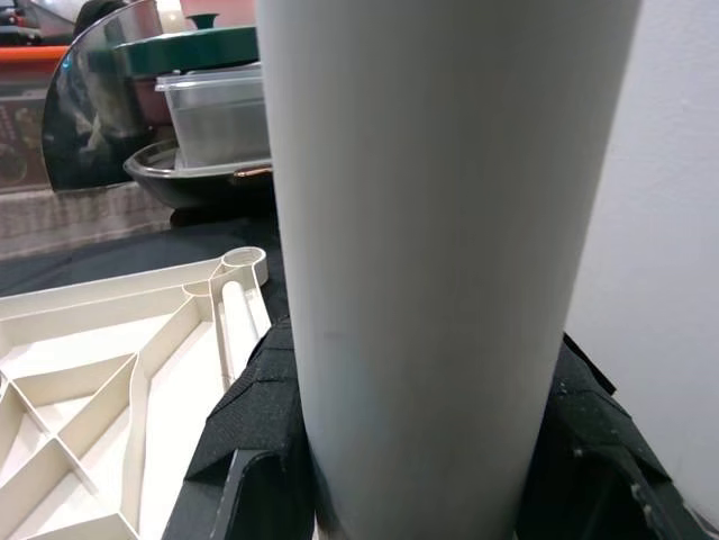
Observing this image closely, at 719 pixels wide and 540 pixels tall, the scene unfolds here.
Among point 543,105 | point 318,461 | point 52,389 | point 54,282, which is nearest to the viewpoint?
point 543,105

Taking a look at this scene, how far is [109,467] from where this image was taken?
1.027ft

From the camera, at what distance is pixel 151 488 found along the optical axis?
0.970 ft

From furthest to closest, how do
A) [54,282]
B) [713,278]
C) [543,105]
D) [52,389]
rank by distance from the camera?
[54,282] > [52,389] > [713,278] > [543,105]

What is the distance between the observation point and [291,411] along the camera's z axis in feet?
0.21

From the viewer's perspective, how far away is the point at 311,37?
1.71 inches

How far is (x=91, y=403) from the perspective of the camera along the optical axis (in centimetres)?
34.7

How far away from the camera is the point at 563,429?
0.06 meters

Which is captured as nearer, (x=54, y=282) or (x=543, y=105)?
(x=543, y=105)

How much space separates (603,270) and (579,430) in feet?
1.06

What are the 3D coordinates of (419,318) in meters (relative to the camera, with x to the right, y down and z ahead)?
(0.007, 0.006, 0.052)

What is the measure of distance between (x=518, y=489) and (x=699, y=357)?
0.30 m

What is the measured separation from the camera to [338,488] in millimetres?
62

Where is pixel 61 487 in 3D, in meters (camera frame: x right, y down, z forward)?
(-0.200, 0.148, 0.308)

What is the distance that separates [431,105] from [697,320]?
32.7 cm

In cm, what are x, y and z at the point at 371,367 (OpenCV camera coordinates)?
(0.2, 1.2, 5.4)

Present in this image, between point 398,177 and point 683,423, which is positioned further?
point 683,423

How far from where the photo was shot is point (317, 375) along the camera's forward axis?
57 millimetres

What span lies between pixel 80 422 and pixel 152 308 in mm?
166

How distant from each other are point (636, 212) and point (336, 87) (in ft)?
1.09

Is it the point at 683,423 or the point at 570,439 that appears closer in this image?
the point at 570,439

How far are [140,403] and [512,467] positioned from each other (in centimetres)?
36.8

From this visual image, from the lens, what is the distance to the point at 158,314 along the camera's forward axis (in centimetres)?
48.5
